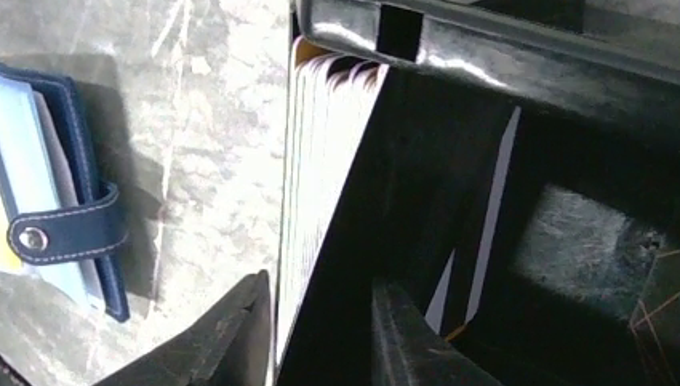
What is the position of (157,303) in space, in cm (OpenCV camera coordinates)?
(-7.9, 4.8, 30.0)

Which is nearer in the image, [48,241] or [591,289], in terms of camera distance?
[591,289]

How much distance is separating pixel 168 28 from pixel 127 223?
0.305ft

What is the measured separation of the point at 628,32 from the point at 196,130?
0.152m

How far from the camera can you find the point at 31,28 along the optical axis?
282 mm

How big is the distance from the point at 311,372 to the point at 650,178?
0.086 meters

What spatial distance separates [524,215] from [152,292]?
0.593 feet

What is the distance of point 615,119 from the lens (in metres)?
0.082

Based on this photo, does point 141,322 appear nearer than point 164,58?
No

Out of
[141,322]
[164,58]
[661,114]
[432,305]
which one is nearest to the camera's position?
[661,114]

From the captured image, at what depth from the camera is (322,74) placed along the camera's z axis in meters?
0.114

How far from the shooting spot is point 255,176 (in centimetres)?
23.7

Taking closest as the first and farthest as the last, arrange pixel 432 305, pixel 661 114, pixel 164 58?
1. pixel 661 114
2. pixel 432 305
3. pixel 164 58

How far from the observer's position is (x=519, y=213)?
0.580ft

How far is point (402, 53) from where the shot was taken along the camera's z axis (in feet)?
0.316

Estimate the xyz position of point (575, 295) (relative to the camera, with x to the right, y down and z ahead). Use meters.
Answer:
(0.060, 0.026, 0.175)

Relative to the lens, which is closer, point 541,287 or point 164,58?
point 541,287

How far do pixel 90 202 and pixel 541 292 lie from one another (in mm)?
165

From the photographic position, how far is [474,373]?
89 millimetres

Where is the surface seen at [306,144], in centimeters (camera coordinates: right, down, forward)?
(-0.6, -0.8, 12.2)

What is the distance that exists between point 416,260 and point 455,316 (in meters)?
0.038

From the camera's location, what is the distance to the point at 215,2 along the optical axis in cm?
22.0

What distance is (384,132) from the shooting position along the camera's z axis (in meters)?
0.115
